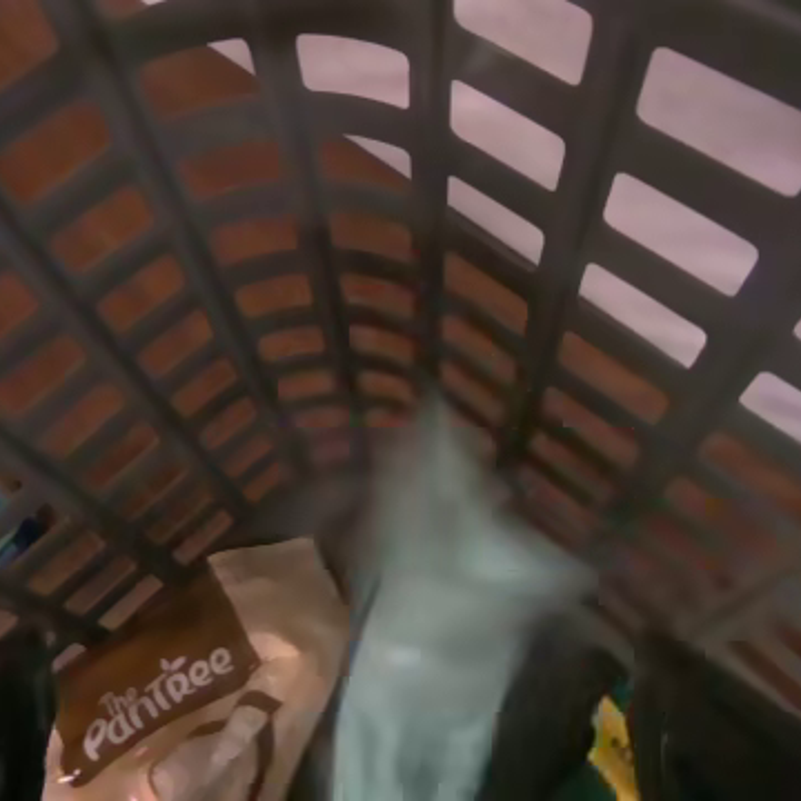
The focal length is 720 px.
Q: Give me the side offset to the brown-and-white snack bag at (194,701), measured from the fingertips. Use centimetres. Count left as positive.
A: 4.9
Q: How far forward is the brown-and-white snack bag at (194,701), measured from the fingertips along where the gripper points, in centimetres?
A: 10.2
